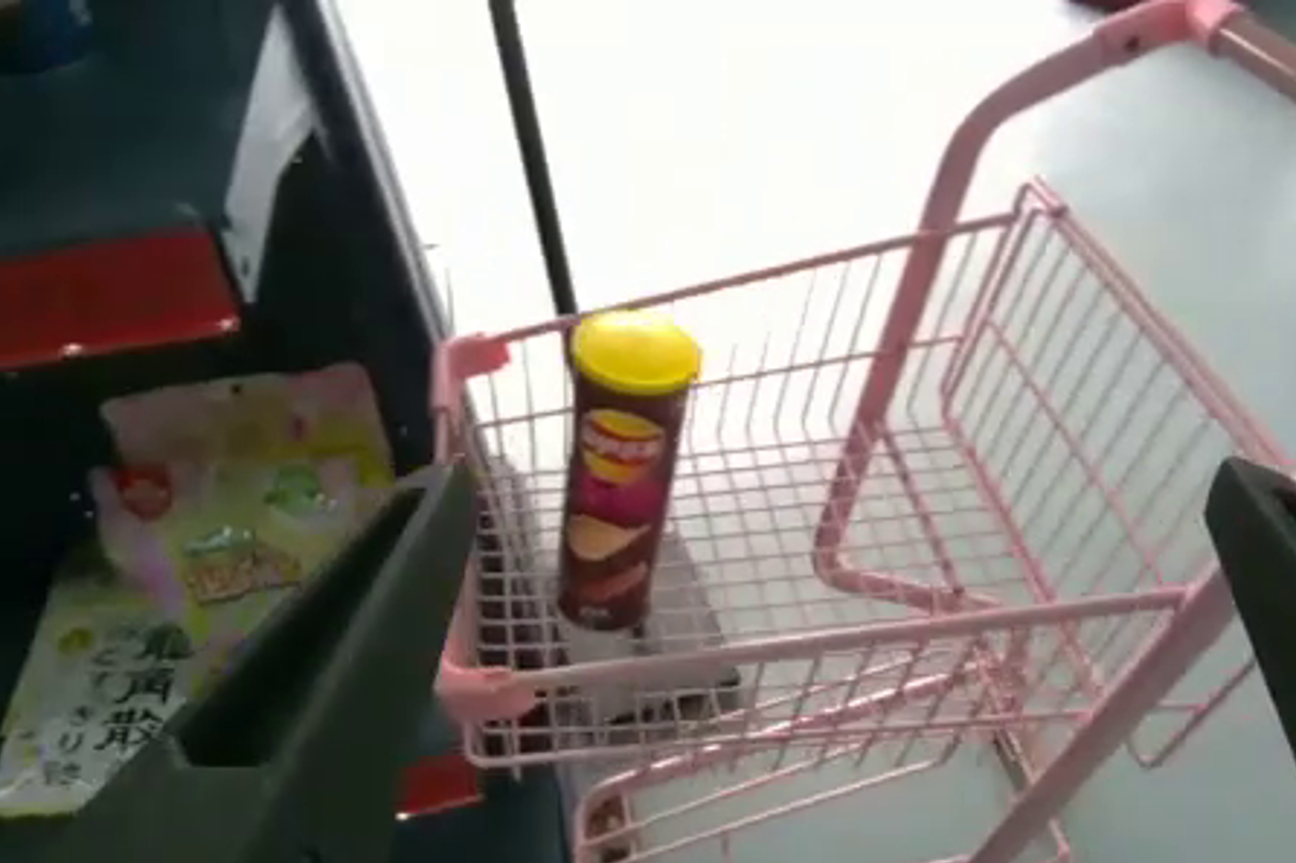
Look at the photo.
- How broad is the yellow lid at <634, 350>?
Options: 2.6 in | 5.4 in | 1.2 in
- 2.6 in
